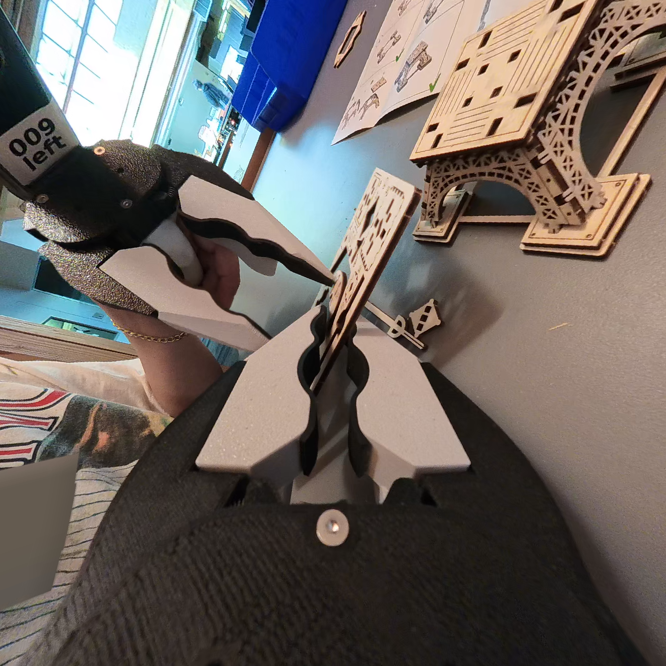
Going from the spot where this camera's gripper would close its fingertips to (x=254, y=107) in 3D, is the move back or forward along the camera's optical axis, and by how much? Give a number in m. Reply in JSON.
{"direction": "forward", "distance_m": 0.452}

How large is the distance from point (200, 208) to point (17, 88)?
7.8 centimetres

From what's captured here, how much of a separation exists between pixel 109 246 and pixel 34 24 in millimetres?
5891

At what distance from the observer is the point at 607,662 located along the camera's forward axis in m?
0.038

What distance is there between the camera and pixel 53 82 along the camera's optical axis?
3954 millimetres

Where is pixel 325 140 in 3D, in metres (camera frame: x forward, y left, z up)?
(0.334, 0.009, 0.230)

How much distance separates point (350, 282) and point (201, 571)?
9.8cm

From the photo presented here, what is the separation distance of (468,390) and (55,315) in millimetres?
5492

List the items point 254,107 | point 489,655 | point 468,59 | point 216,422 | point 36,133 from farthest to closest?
point 254,107
point 36,133
point 468,59
point 216,422
point 489,655

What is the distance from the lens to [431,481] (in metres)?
0.061

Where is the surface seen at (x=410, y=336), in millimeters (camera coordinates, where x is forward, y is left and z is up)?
(130, -36, -2)

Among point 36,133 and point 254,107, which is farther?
point 254,107

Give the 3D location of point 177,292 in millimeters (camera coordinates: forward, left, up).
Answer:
(141, 79, 20)

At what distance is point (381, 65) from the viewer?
264mm

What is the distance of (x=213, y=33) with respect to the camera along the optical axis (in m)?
4.534

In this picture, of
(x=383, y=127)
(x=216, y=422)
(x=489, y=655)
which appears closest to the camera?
(x=489, y=655)

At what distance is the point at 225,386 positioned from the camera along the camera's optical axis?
8.4 centimetres

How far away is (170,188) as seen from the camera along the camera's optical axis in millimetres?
163

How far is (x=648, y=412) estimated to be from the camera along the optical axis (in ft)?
0.228

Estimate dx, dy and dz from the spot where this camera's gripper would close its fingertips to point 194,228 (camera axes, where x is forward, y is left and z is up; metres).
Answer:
(0.010, 0.081, 0.047)

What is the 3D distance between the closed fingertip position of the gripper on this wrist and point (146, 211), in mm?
117

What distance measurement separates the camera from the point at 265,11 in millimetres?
401

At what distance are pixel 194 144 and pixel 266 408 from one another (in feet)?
20.593

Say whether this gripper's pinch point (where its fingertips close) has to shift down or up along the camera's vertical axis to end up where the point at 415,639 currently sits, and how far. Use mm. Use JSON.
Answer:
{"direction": "down", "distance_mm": 56}

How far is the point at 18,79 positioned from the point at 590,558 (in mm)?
256

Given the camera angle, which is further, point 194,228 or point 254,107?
point 254,107

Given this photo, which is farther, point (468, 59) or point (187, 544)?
point (468, 59)
